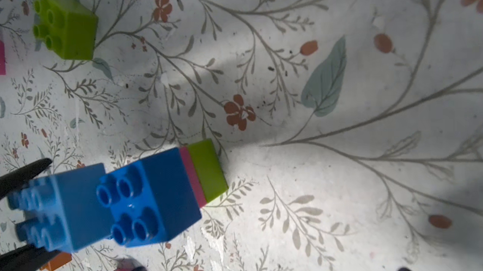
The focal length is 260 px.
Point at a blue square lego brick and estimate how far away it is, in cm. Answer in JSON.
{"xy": [148, 196], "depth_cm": 9.8}
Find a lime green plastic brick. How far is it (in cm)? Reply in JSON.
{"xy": [65, 30], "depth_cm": 16.8}
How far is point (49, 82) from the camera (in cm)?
22.7
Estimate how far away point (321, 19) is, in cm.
11.2
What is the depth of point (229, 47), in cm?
13.6
